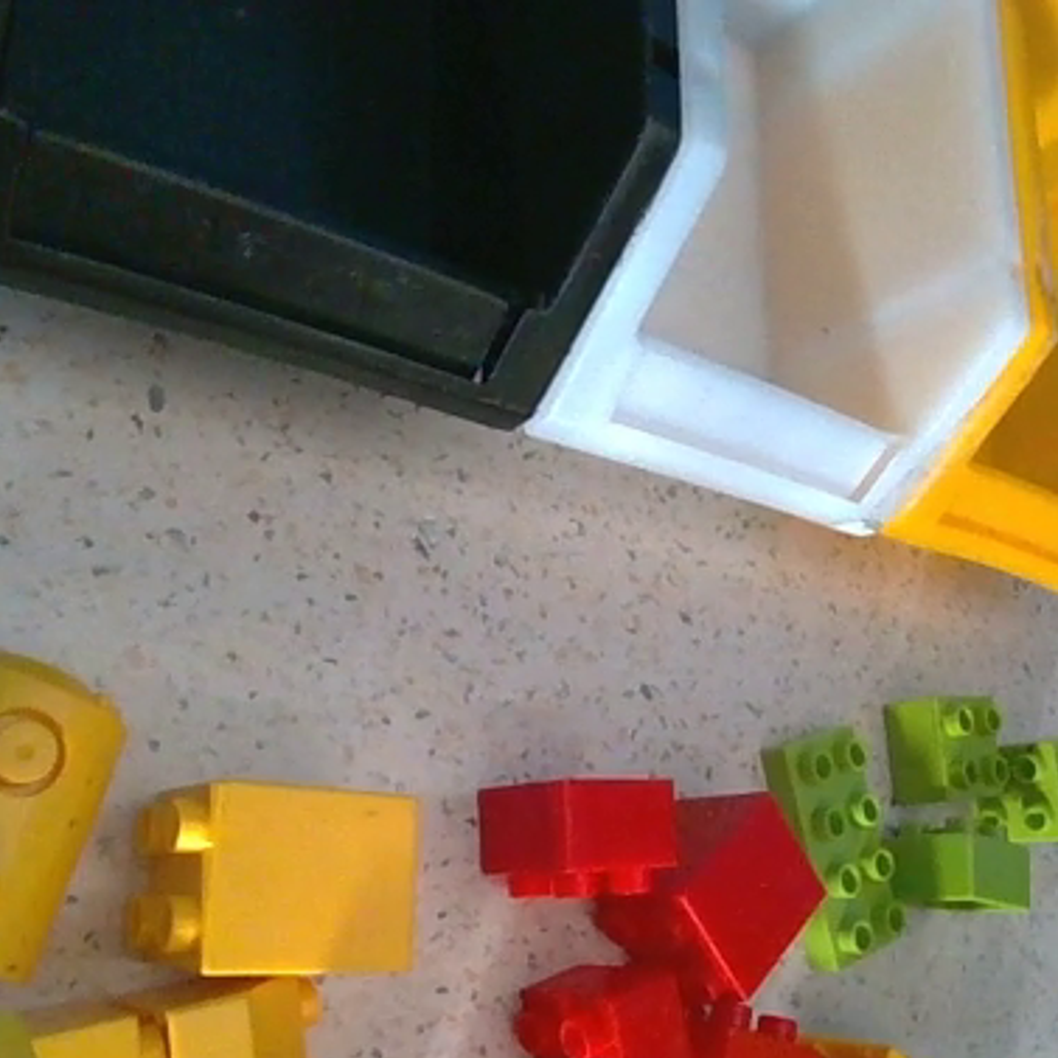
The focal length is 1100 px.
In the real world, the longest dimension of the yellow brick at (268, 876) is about 47 millimetres.
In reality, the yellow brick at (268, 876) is 31 millimetres wide.
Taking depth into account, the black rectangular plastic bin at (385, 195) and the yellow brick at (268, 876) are 161 millimetres apart.
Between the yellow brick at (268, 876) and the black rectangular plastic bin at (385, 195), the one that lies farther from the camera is the black rectangular plastic bin.
